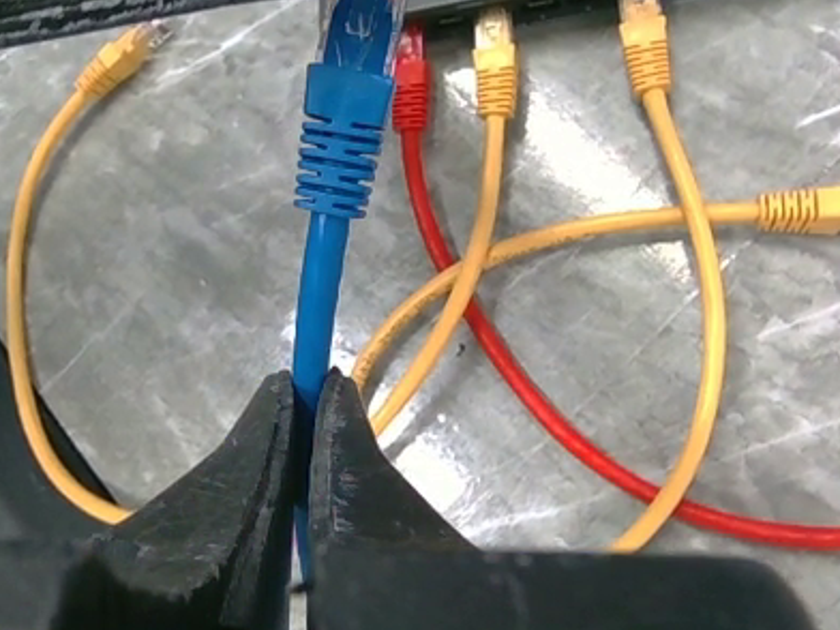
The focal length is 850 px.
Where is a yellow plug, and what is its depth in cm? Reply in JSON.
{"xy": [834, 211], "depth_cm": 22.5}
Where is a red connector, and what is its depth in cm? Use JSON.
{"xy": [406, 121], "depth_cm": 27.5}
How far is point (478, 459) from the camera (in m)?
0.27
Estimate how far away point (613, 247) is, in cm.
26.0
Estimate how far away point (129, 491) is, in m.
0.31
